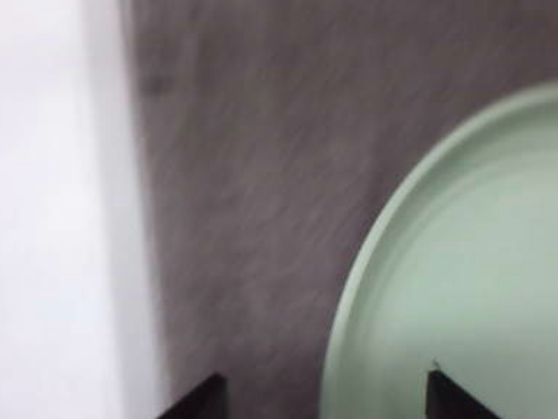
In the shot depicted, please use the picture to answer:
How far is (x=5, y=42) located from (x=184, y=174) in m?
0.065

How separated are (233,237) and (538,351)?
11.8cm

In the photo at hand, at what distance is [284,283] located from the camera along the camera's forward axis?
0.714 feet

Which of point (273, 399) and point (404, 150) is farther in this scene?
point (404, 150)

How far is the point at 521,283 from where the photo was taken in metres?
0.230

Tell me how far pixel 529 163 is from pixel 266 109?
0.319 feet

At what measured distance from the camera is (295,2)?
0.228m

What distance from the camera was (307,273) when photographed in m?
0.220

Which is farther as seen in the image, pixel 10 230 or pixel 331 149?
pixel 331 149

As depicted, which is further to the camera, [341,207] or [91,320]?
[341,207]

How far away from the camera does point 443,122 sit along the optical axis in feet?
0.776

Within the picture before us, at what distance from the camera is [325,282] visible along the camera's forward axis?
221 millimetres

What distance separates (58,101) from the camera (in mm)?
208

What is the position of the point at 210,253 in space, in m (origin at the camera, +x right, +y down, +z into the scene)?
(-0.022, 0.014, 0.213)

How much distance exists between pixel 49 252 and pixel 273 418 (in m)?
0.088

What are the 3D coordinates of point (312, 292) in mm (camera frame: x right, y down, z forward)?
(11, 28, 220)

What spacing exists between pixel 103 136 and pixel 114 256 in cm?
3.8

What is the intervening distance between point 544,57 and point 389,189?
3.33 inches

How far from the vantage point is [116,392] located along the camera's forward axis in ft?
0.668

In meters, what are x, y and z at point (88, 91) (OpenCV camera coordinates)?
(-0.059, -0.037, 0.210)

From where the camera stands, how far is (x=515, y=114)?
228mm
